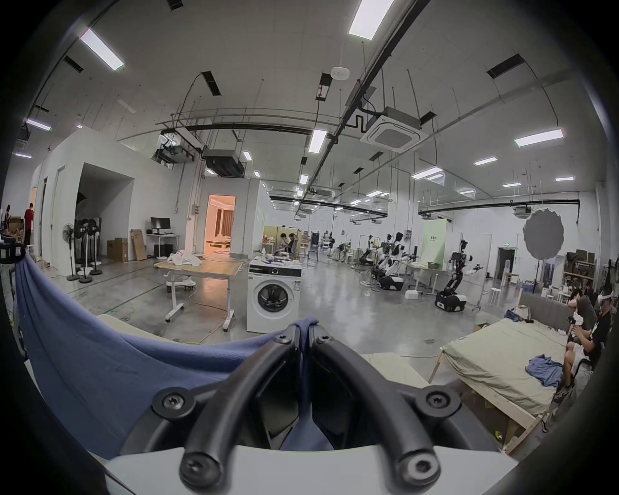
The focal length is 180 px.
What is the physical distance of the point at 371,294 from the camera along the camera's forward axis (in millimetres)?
4057

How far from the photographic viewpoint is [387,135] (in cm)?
281.5

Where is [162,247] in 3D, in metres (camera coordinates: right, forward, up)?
(-4.573, 4.513, 0.022)

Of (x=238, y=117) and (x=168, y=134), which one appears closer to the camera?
(x=168, y=134)

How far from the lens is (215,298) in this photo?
8.862 ft

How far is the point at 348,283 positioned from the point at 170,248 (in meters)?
5.641

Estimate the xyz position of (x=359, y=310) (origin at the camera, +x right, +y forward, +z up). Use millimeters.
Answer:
(879, 3041, -1104)

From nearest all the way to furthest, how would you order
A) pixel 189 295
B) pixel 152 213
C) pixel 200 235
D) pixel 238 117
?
pixel 189 295 → pixel 152 213 → pixel 238 117 → pixel 200 235

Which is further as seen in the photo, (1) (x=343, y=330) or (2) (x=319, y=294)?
(2) (x=319, y=294)

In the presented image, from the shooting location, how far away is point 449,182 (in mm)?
7217

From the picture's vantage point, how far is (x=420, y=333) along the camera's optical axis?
7.107 ft

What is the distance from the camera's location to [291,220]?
332.27 inches

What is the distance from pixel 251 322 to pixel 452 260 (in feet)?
13.398

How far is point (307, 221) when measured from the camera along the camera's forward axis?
28.052ft

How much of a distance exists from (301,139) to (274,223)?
3.960 m

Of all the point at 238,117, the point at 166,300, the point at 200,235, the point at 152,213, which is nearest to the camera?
the point at 166,300

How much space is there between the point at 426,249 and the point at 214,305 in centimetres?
547.8

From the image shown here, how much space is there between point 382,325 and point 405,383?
200.5 cm

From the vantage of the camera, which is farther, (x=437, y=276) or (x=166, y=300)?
(x=437, y=276)

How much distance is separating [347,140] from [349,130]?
0.774 metres

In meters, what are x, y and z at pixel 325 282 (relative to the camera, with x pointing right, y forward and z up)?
(0.420, 4.875, -0.921)

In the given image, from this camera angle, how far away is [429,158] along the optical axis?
243.47 inches

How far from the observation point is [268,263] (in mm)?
1982
